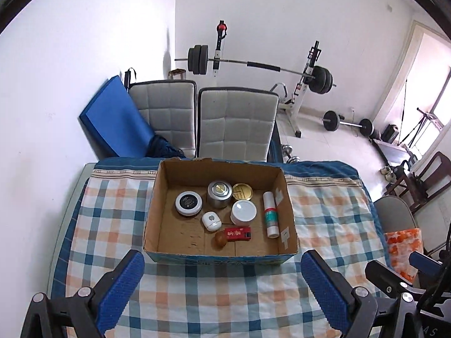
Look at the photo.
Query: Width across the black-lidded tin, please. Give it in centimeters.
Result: It's about 7.6cm across.
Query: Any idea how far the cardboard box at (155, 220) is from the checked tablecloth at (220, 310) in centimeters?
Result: ~26.9cm
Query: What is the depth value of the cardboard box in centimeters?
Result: Maybe 44.4cm.
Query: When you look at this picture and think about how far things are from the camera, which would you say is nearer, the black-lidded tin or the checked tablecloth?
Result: It looks like the checked tablecloth is nearer.
